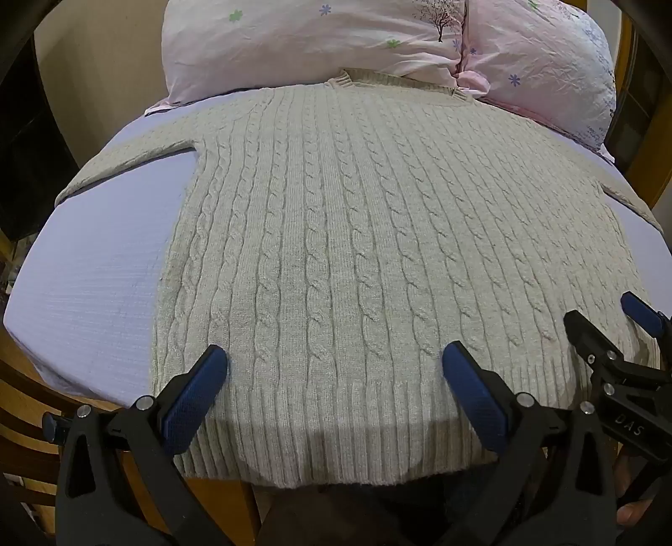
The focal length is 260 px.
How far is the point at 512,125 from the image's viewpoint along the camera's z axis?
23.5cm

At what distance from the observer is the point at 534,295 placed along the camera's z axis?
0.113 meters

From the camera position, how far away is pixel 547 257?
0.412 ft

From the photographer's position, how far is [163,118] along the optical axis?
0.303 meters

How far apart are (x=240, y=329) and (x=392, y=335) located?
0.068m

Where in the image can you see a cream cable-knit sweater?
[336, 235]

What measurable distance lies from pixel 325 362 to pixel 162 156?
0.918 ft

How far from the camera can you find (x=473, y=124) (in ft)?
0.740

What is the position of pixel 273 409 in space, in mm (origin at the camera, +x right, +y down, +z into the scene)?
(-23, 56, 93)

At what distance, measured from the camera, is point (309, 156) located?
185mm

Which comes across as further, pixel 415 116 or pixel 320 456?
pixel 415 116

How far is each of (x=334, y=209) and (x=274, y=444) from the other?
0.420 feet

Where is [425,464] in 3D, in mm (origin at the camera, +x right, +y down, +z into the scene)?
(39, 78, 79)

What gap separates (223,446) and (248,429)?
15mm

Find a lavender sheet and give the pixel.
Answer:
(93, 286)

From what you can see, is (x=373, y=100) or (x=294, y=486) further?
(x=373, y=100)

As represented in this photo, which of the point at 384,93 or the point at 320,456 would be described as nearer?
the point at 320,456

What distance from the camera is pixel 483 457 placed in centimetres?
7.6

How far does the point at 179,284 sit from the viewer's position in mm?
125
